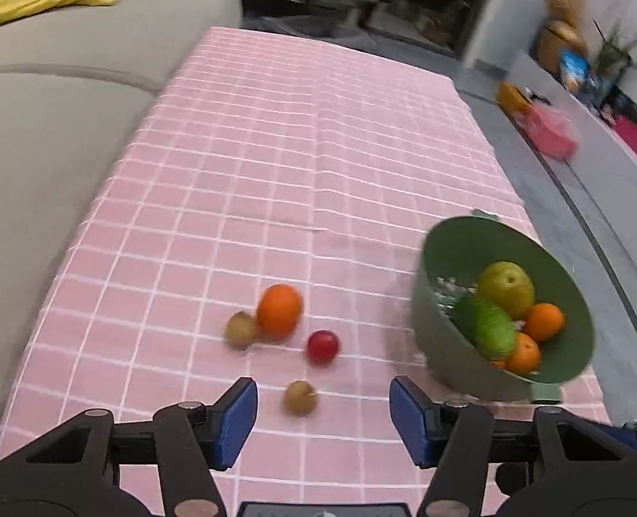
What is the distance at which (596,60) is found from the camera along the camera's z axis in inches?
73.41

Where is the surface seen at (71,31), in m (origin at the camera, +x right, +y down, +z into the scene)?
(-0.557, -0.523, 0.749)

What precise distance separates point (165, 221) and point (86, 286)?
11.3cm

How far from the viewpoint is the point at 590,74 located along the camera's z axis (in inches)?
75.14

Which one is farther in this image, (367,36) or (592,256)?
(367,36)

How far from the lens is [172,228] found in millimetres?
423

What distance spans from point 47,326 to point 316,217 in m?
0.305

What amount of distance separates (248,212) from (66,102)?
39.6 centimetres

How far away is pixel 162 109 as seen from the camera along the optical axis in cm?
58.8

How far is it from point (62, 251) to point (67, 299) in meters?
0.072

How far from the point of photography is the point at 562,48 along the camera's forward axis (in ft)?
6.618

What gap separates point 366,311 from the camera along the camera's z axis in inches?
15.92

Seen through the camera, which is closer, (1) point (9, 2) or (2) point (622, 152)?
(1) point (9, 2)

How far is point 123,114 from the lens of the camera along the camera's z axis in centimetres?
59.2

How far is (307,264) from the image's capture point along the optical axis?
430 millimetres

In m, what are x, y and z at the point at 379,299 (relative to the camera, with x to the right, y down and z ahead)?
(0.061, 0.041, 0.420)

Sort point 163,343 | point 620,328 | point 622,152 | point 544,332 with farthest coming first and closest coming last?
point 622,152 > point 620,328 > point 544,332 > point 163,343

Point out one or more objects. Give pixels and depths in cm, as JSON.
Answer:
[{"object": "red fruit", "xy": [323, 347], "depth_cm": 33.9}, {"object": "TV bench", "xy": [608, 143], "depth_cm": 164.3}, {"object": "green bowl", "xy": [442, 269], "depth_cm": 44.1}, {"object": "pink checked tablecloth", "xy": [310, 149], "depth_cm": 58.5}]
